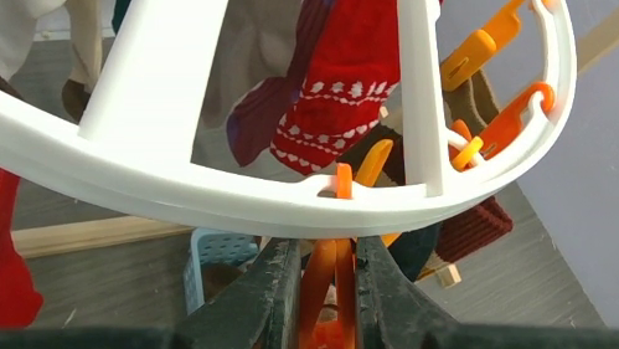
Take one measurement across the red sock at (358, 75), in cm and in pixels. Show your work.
Real span ≈ 5.5 cm
Edge pixels: (314, 55), (391, 91)
Span in the image = √((391 - 314)² + (91 - 55)²) = 85 px
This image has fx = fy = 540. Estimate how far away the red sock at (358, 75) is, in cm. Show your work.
Depth = focal length · real span / span in the image = 540 · 5.5 / 85 = 34.9 cm
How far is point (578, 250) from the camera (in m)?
0.829
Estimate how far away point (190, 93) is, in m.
0.114
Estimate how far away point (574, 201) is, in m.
0.818
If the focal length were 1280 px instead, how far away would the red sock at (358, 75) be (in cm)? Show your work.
Depth = focal length · real span / span in the image = 1280 · 5.5 / 85 = 82.8 cm
